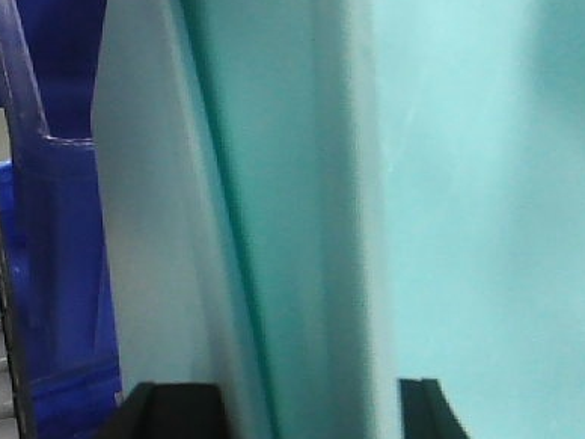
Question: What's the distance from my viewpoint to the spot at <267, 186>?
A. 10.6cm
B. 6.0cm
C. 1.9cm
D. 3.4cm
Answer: A.

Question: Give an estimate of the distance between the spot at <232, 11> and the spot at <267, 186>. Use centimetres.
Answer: 2.9cm

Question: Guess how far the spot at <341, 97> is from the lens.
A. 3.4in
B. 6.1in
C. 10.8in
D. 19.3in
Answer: A.

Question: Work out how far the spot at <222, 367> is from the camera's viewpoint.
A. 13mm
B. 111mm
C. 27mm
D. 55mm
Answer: B.

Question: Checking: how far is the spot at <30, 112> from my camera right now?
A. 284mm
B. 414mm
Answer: B.

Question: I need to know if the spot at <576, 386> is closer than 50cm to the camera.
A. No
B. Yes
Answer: B.

